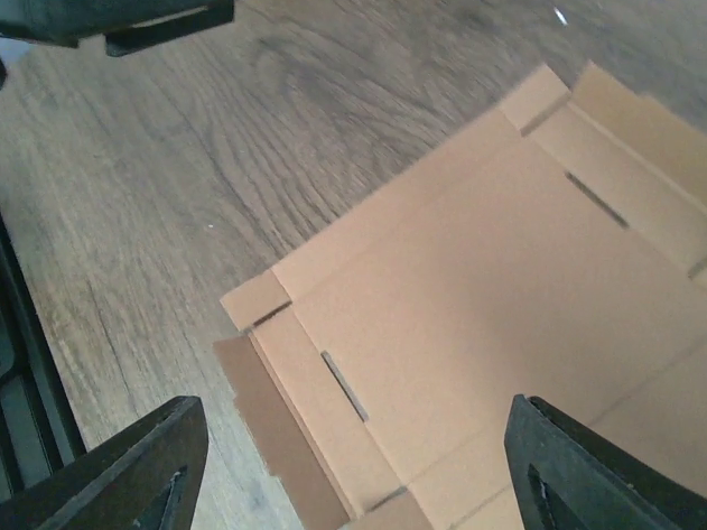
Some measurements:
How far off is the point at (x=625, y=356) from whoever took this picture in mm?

About 241 mm from the camera.

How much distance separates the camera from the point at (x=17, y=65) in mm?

Roughly 470 mm from the viewpoint.

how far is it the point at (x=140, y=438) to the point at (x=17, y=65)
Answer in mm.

Just about 572 mm.

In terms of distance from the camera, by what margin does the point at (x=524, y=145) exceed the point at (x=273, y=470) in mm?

About 45 mm.

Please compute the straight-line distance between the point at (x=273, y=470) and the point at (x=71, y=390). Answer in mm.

That's roughly 168 mm.

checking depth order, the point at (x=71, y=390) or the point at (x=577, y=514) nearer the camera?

It's the point at (x=577, y=514).

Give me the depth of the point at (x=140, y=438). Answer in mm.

Approximately 73 mm.

